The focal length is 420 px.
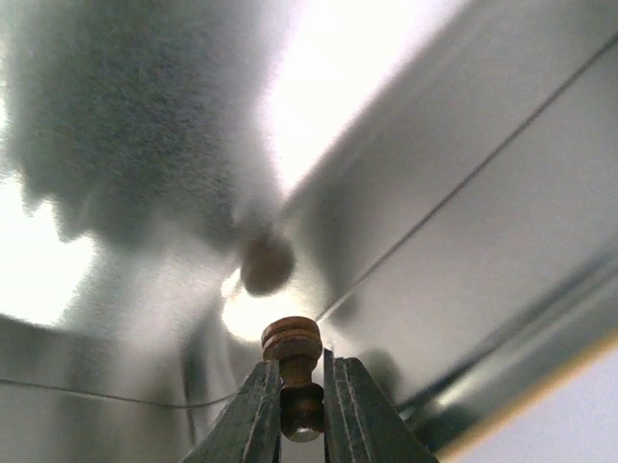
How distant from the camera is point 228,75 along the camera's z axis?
0.076m

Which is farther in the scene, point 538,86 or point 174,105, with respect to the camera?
point 538,86

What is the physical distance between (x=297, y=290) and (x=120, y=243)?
49 mm

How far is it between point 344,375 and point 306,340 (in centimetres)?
2.0

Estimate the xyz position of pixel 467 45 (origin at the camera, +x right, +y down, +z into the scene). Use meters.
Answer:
(0.033, -0.039, 0.087)

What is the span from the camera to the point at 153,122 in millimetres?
77

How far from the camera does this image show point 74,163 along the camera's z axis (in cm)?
7.7

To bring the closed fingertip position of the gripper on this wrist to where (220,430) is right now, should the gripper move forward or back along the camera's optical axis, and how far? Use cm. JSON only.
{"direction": "back", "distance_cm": 3.4}

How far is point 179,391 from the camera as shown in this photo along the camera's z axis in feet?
0.424

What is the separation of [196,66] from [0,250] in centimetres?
5.5

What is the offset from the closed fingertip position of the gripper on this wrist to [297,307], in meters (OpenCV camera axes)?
(-0.003, -0.013, 0.027)

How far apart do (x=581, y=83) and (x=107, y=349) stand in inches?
5.22

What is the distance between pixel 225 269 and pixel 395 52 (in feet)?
0.209

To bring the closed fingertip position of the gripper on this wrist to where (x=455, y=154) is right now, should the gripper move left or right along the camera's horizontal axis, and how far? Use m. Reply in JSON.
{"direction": "right", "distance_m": 0.036}

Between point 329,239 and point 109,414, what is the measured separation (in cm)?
8.4

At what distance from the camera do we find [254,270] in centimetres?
10.8

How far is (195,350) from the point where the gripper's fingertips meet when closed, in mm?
42

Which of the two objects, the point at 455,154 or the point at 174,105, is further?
the point at 455,154

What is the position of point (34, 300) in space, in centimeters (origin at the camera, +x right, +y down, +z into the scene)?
(-6.3, 1.6, 9.3)

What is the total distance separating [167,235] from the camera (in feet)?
0.307

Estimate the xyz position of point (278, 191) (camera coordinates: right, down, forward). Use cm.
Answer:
(-0.7, -0.9, 9.5)

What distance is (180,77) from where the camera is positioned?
0.240ft

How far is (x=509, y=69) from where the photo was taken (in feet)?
0.306

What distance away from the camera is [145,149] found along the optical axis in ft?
0.261
